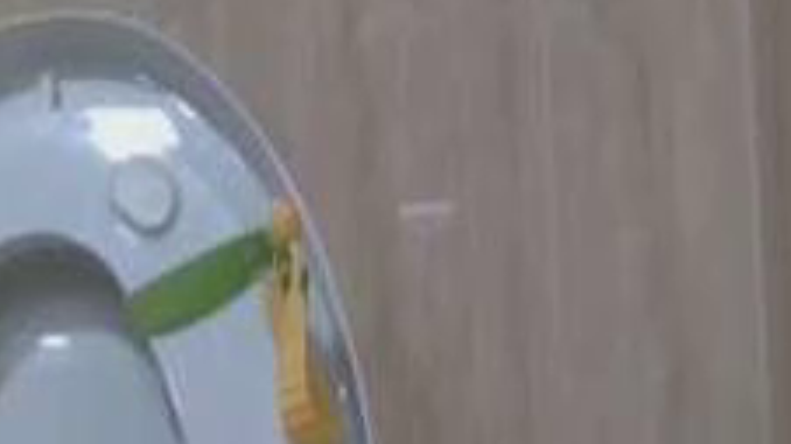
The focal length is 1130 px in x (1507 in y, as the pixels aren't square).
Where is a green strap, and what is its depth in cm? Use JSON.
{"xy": [208, 281], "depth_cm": 60.4}
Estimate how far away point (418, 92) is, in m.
0.902
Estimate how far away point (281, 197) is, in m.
0.609
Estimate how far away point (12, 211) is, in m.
0.642
